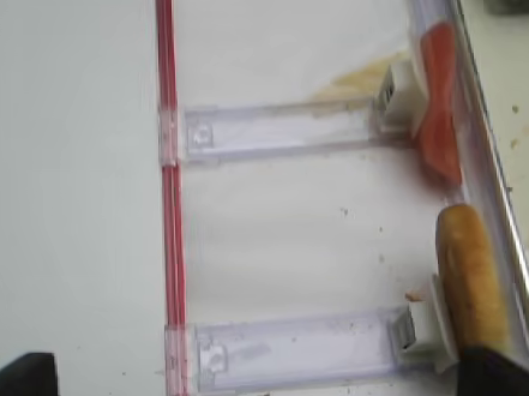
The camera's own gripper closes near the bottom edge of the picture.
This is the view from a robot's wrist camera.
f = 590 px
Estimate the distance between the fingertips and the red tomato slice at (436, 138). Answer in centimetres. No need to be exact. 24 cm
